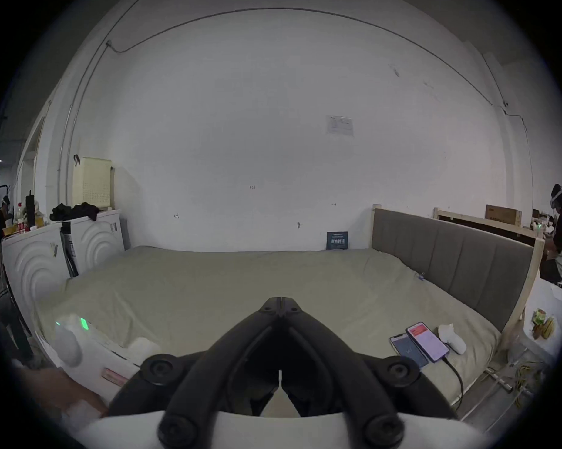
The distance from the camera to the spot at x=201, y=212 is 1.23 meters.
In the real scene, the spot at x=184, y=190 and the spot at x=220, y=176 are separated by 0.32 meters, point to point.
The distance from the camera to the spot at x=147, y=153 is 1.13 meters.
